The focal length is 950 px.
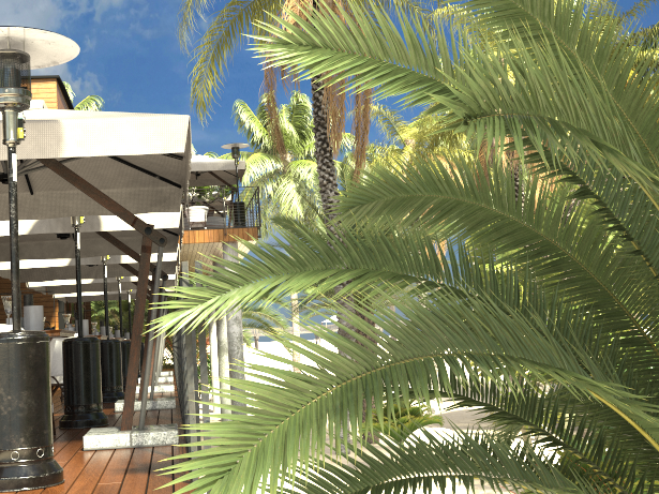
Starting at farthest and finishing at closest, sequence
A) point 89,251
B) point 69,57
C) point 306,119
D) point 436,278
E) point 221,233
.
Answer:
point 306,119 → point 221,233 → point 89,251 → point 69,57 → point 436,278

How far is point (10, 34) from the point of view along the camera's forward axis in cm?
451

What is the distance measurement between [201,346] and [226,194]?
75.8 ft

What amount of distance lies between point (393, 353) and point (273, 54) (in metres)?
1.31

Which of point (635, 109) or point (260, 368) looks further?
point (635, 109)

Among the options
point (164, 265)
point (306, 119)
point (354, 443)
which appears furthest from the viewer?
point (306, 119)

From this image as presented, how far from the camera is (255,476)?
8.39 ft

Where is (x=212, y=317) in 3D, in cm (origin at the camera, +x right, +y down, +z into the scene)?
(-51, 31, 409)

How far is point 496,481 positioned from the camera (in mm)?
3528

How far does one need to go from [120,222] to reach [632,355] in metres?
5.22

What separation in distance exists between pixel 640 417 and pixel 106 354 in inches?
331

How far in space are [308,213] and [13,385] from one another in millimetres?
49390

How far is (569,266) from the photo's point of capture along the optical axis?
4.60 meters

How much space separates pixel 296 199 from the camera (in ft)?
163

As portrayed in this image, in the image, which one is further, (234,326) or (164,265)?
(234,326)

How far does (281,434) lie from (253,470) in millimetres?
145

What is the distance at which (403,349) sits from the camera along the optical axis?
3.01m

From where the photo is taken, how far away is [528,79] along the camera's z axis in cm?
252

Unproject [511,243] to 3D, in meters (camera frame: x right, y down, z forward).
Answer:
(0.89, -0.02, 4.76)

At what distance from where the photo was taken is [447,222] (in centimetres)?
502

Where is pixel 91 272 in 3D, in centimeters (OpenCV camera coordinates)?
(-354, 38, 1392)

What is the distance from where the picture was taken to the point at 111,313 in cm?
3763

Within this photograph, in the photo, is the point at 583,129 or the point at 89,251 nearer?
the point at 583,129
